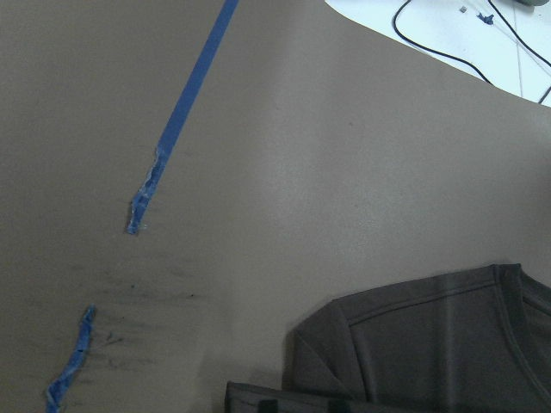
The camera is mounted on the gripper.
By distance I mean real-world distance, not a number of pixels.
- pixel (313,138) distance from pixel (101,336): 191 millimeters.
- pixel (250,322) distance from pixel (180,277): 48 millimeters.
- pixel (157,386) distance from pixel (448,283): 202 millimeters.
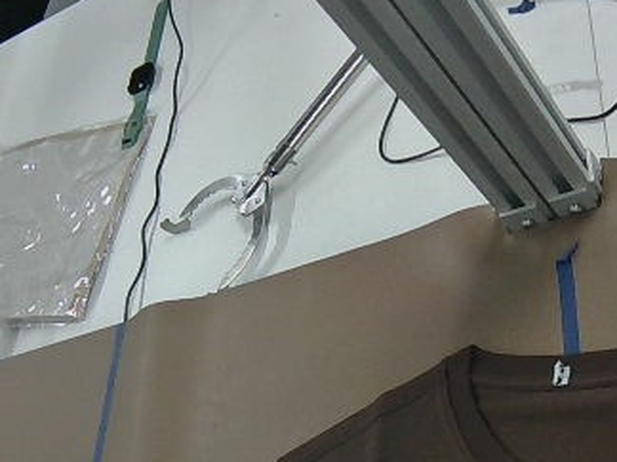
- pixel (282,248) distance from pixel (438,63): 437 millimeters.
- pixel (549,341) distance from pixel (438,388): 77 millimeters.
- pixel (383,367) distance from pixel (139,2): 867 millimeters.
